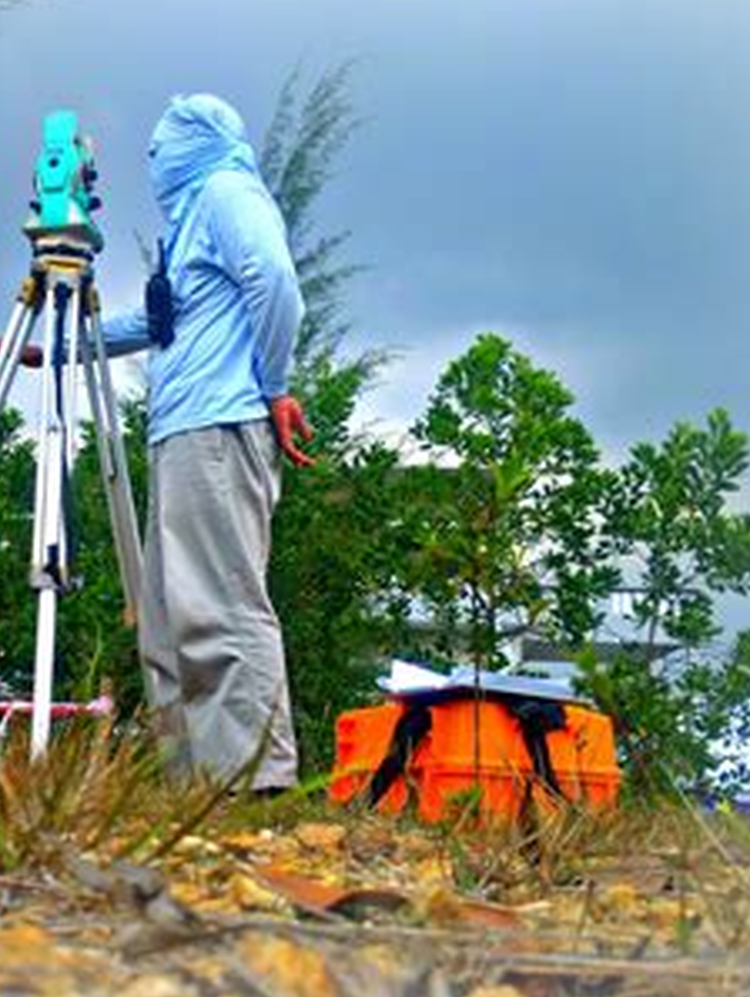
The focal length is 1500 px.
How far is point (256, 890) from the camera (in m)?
1.309
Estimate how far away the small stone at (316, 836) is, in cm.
216.8
